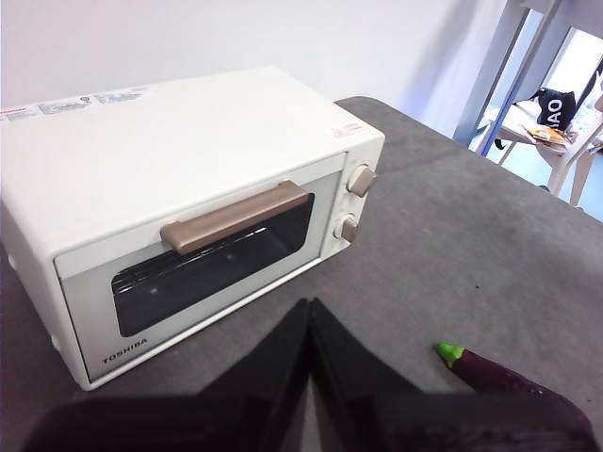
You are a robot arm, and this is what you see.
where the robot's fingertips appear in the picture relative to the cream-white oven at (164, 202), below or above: below
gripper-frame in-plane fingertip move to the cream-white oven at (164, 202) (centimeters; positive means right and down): -11, 3
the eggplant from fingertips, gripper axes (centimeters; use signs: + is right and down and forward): 19, 25, 28
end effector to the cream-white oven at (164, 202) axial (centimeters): 21
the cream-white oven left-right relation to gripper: left
